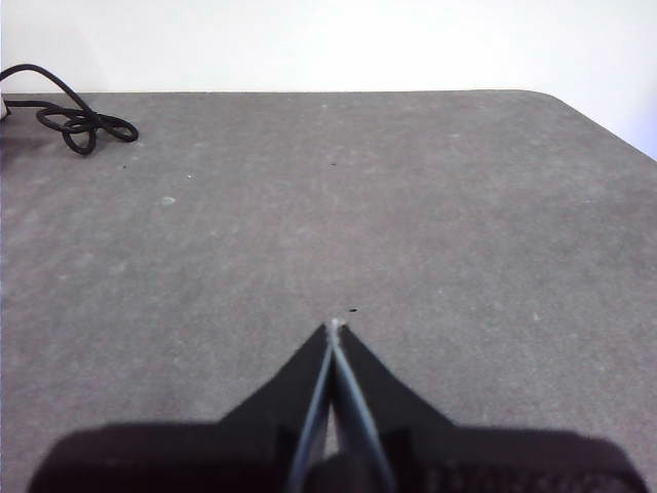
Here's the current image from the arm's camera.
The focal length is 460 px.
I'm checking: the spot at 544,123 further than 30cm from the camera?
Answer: yes
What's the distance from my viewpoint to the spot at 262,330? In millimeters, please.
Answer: I'd estimate 303mm.
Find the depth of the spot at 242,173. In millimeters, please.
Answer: Roughly 503mm.
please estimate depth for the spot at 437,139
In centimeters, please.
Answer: Close to 60.0cm.
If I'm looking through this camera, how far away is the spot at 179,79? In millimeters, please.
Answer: It's about 745mm away.
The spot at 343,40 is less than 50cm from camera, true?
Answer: no
